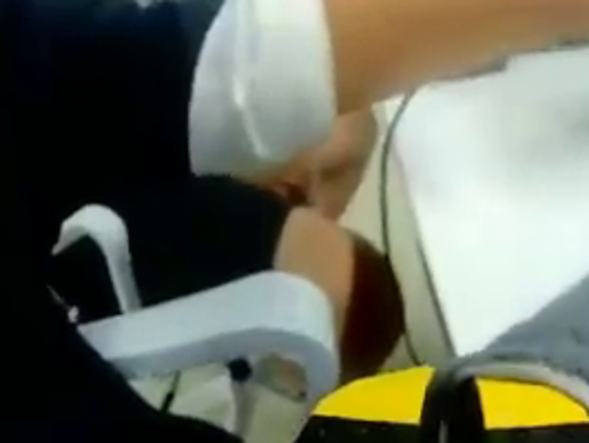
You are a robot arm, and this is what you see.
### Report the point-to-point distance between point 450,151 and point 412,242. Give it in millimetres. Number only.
92

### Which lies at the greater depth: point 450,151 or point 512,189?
point 450,151

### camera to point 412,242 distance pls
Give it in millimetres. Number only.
213

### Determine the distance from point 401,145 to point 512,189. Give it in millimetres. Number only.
101

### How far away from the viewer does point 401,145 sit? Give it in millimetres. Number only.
304

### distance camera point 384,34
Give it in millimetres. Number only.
183

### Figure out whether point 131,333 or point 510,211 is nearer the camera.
point 510,211

